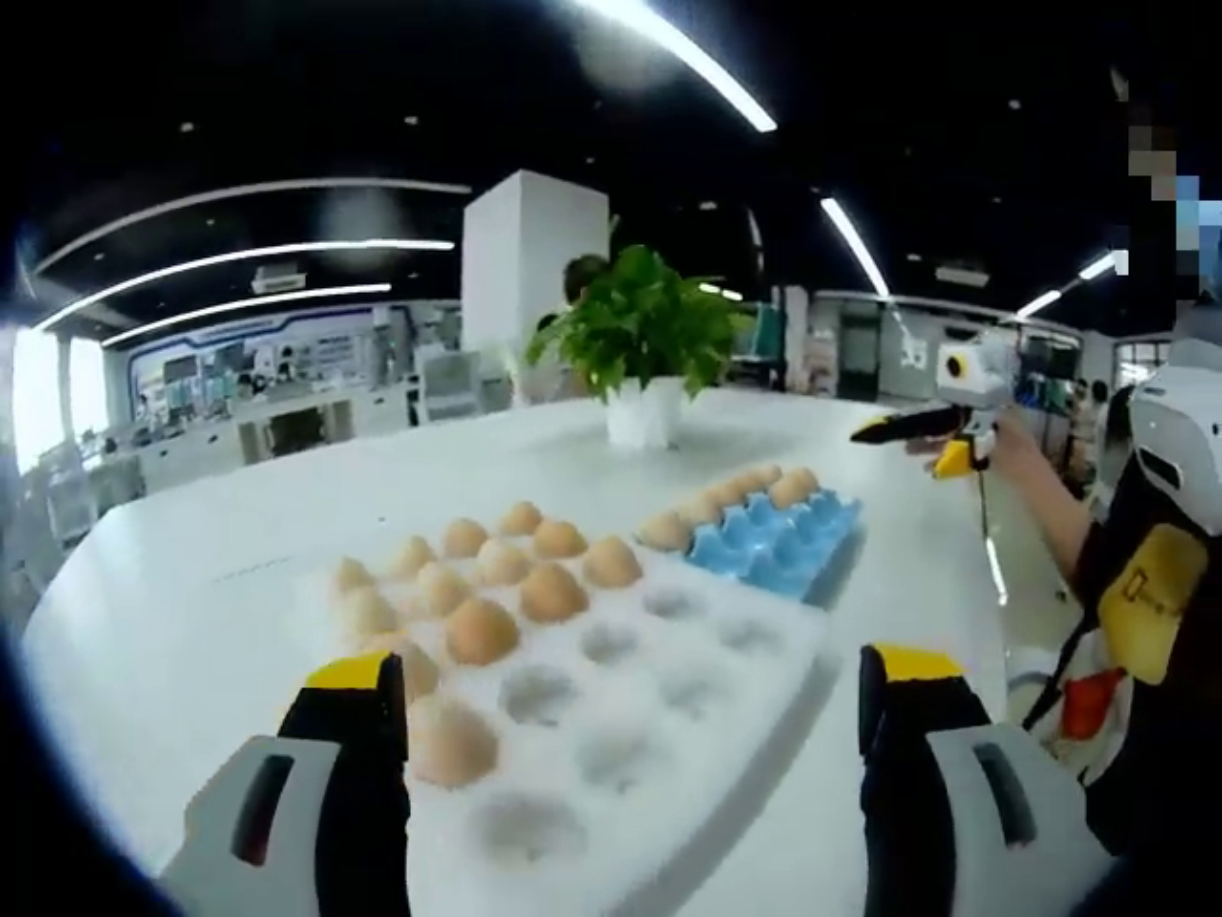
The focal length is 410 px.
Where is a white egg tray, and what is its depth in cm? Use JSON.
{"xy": [634, 715], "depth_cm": 15.5}
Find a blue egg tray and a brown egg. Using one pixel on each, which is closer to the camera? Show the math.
Blue egg tray: at (774, 549), depth ≈ 29.9 cm
Brown egg: at (554, 597), depth ≈ 22.2 cm
Compare the depths: 22.2 < 29.9
Closer to the camera: brown egg
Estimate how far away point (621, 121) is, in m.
2.300
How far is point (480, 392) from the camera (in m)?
2.881
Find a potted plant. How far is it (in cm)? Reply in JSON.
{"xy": [646, 339], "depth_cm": 60.8}
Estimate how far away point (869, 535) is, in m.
0.375
